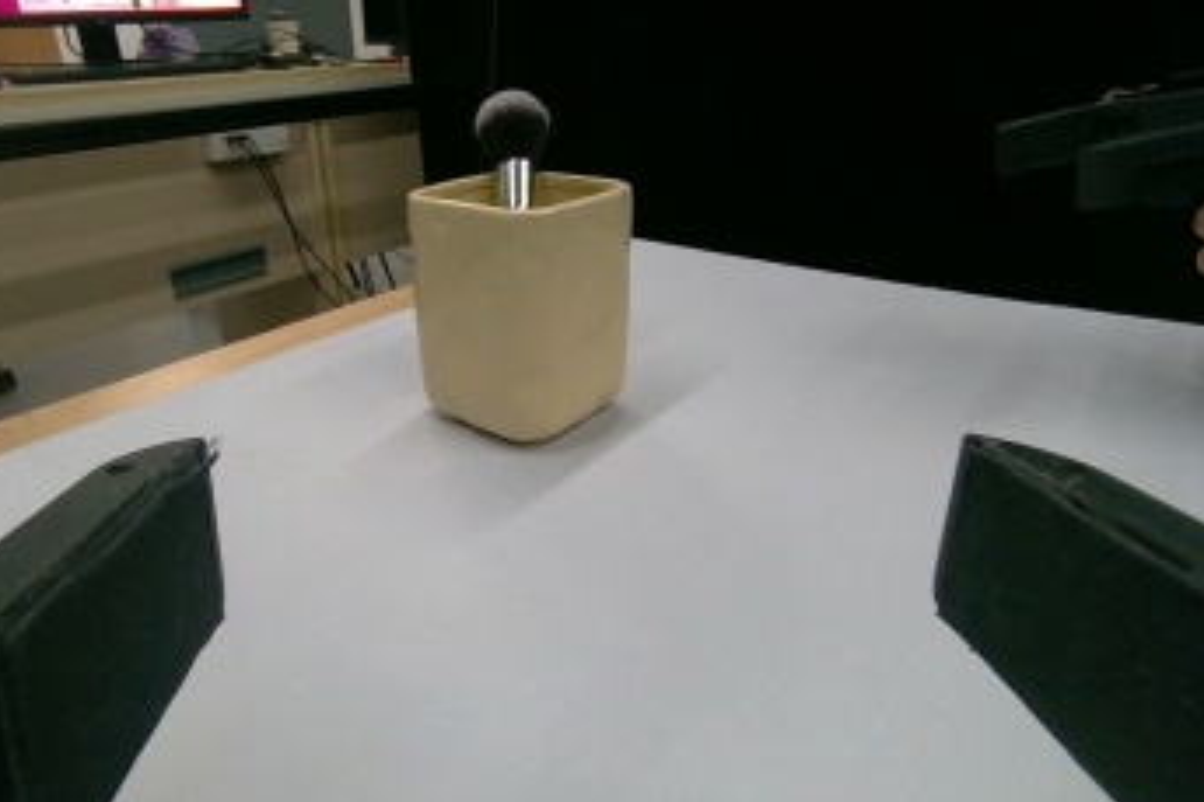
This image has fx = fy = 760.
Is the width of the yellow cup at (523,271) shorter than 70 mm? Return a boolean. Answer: false
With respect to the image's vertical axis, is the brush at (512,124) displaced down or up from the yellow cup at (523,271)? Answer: up
